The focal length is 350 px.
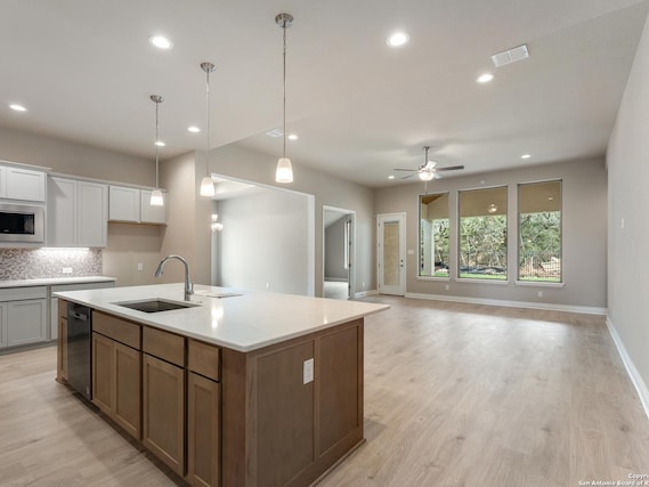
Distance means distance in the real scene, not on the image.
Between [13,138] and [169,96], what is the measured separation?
104 inches

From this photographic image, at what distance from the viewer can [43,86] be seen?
3278 mm

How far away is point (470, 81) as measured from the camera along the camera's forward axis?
3.73m

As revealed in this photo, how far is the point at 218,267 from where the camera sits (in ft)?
34.2

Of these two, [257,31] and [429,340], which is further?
[429,340]

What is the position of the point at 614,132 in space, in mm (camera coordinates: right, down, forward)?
(4179, -1600, 5175)

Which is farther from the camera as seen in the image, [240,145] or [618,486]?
[240,145]

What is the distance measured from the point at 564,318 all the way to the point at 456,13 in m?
6.17

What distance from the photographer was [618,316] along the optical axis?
15.8ft

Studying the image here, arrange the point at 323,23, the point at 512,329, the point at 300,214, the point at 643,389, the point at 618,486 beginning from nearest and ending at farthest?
the point at 618,486, the point at 323,23, the point at 643,389, the point at 512,329, the point at 300,214

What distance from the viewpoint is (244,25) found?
8.06 ft

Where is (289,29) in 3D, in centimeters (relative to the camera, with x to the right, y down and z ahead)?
(-26, -155, 249)

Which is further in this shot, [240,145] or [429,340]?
[240,145]

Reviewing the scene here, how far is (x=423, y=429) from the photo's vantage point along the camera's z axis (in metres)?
2.52

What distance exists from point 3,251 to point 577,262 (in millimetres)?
9720

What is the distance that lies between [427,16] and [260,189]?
281 inches

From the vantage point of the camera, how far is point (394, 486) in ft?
6.25

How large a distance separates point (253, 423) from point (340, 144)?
16.6ft

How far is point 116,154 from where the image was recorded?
17.9 ft

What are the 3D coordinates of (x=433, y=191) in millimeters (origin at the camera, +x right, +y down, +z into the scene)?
(2787, -1343, 8975)

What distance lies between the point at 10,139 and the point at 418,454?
5.84m

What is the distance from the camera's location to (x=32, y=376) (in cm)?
337

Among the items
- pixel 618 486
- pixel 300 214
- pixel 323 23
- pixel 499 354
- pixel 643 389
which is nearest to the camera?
pixel 618 486
